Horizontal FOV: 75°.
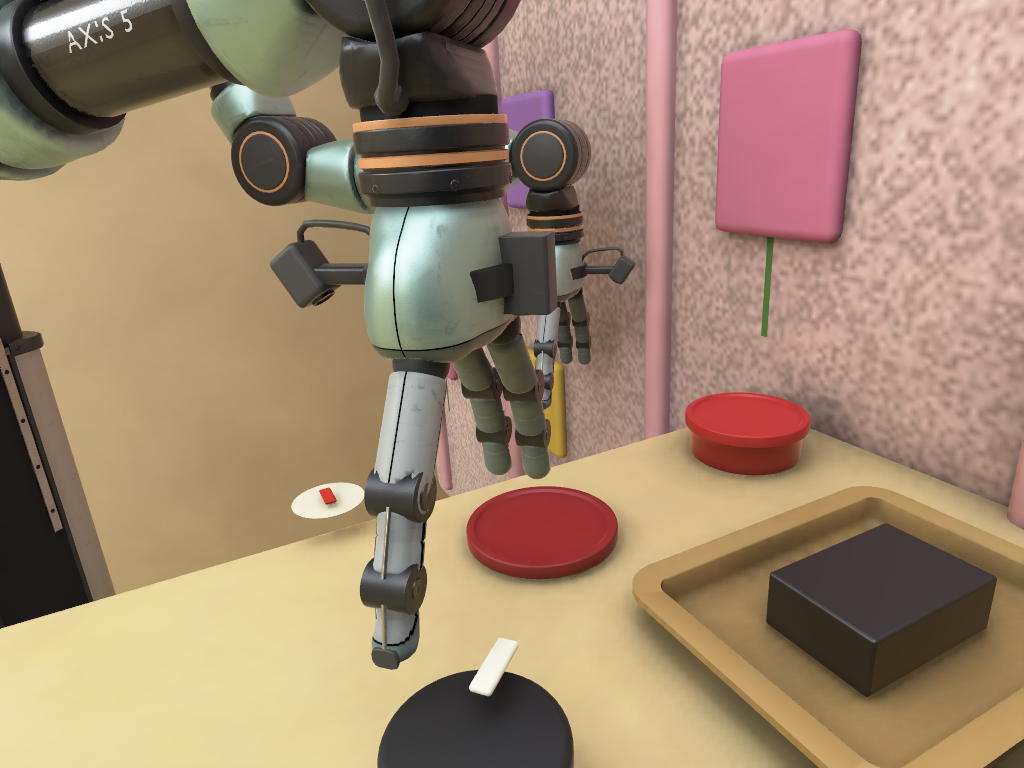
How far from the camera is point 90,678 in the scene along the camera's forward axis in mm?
350

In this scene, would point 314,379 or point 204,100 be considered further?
point 314,379

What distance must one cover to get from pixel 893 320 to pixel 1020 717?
0.984ft

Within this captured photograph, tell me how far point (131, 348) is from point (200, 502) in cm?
44.3

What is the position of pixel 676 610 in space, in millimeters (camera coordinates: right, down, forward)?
(83, 114, 338)

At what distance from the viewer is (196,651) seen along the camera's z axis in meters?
0.364

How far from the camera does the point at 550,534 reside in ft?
1.424

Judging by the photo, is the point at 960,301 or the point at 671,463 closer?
the point at 960,301

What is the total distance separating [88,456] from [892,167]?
5.787 ft

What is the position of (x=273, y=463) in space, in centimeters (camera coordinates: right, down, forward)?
(-65.3, 21.8, 183.7)

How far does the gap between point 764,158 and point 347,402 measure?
4.959ft

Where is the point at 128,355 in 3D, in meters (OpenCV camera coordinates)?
(-0.917, -0.068, 1.605)

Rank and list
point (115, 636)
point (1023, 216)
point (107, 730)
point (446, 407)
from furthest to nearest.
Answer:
point (446, 407) → point (1023, 216) → point (115, 636) → point (107, 730)

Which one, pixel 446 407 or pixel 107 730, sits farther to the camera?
pixel 446 407

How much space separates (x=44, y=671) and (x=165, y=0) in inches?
13.23

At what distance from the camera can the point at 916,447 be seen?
498 mm

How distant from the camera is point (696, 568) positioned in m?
0.372

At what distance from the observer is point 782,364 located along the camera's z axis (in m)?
0.596

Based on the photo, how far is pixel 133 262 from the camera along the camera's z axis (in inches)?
61.27

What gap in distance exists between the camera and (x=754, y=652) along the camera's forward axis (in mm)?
334

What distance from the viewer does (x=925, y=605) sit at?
1.017 ft

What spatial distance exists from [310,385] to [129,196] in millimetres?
614

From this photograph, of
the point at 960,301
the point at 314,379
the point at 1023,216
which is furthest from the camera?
the point at 314,379
